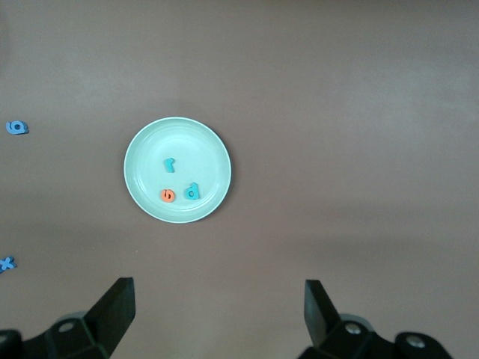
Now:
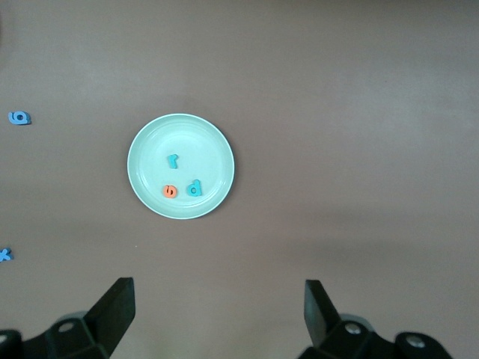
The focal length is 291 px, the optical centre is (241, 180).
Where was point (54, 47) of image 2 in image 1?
[48, 56]
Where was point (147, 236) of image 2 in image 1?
[146, 241]
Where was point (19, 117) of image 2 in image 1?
[16, 126]
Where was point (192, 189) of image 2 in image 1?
[190, 192]
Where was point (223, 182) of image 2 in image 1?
[220, 185]
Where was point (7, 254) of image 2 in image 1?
[10, 262]
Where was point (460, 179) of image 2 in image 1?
[464, 174]
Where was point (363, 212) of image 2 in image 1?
[364, 210]
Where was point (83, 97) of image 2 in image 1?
[78, 104]
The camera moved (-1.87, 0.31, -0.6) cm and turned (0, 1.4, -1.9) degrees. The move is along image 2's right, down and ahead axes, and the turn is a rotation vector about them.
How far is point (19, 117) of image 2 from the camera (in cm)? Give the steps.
Match in image 1: (16, 126)
Lens distortion: small
Corrected for the turn = (16, 126) rotated by (0, -1.4, 1.9) degrees = (6, 117)
Parallax in x = 6 - 19 = -13 px
Pixels from centre = 6 - 241 = -235 px
Depth = (focal length * move right - pixels from centre * move ahead) / parallax = (291 * (-1.87) - (-235) * (-0.6)) / (-13) = (-544.17 - 141) / (-13) = -685.17 / (-13) = 52.7 cm
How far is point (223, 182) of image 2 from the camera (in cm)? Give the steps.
Match in image 1: (220, 185)
Lens distortion: small
Corrected for the turn = (220, 185) rotated by (0, -1.4, 1.9) degrees = (213, 184)
Parallax in x = 213 - 223 = -10 px
Pixels from centre = 213 - 241 = -28 px
Depth = (focal length * move right - pixels from centre * move ahead) / parallax = (291 * (-1.87) - (-28) * (-0.6)) / (-10) = (-544.17 - 16.8) / (-10) = -560.97 / (-10) = 56.1 cm
